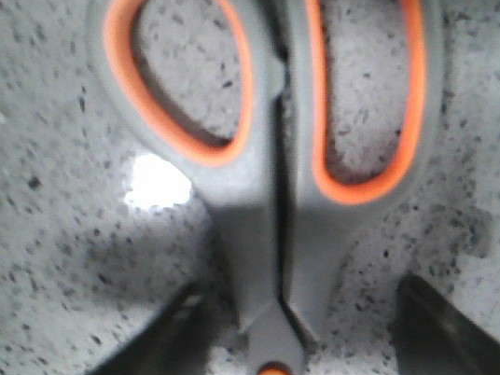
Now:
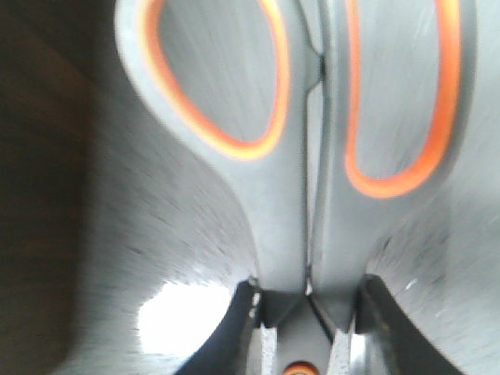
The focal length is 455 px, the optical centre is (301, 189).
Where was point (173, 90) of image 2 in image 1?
moved
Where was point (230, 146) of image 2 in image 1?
moved
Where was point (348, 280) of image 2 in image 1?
moved
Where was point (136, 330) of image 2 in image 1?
out of view
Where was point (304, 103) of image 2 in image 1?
moved
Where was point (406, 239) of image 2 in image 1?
out of view
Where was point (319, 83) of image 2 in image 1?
moved
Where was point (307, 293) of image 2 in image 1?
moved
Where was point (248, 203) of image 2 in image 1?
moved
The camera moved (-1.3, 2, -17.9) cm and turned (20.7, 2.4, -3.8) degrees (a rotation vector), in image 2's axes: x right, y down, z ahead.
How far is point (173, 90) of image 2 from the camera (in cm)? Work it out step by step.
Same point in image 1: it moved, so can't triangulate
Estimated depth: about 9.7 cm
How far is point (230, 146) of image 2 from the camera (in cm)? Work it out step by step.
Same point in image 1: it moved, so can't triangulate
Estimated depth: about 9.9 cm
